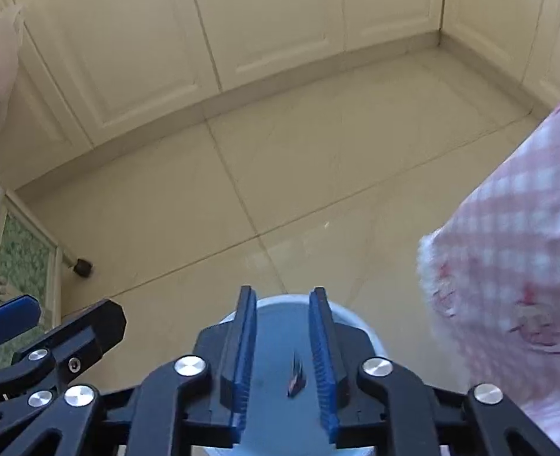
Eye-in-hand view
camera range to the spot at (432, 120): 97.5 cm
depth reading for the spot at (469, 164): 86.7 cm
the spot at (170, 167) z distance from camera: 100.3 cm
the spot at (222, 93) rearward offset from the spot at (402, 346): 39.3 cm
viewer distance to the spot at (166, 161): 101.8 cm
estimated 3D distance, the spot at (170, 167) to the spot at (469, 164): 83.5 cm
distance between the spot at (166, 161) and the spot at (432, 120): 79.6 cm
the spot at (402, 346) → the spot at (222, 93) length: 85.6 cm
